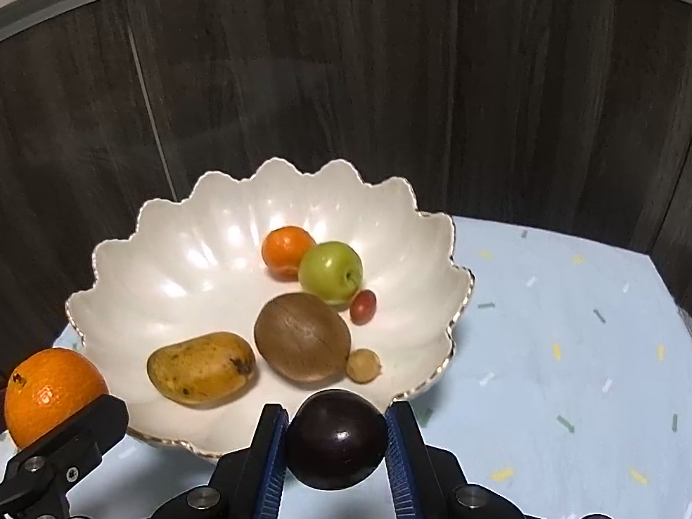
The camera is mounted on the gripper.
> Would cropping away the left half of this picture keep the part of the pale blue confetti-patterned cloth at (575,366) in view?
Yes
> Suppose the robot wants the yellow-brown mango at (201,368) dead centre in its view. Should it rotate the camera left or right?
Left
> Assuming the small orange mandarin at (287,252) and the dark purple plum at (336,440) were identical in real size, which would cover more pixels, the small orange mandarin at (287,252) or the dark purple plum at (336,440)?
The dark purple plum
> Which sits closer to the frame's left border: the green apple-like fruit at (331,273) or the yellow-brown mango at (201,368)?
The yellow-brown mango
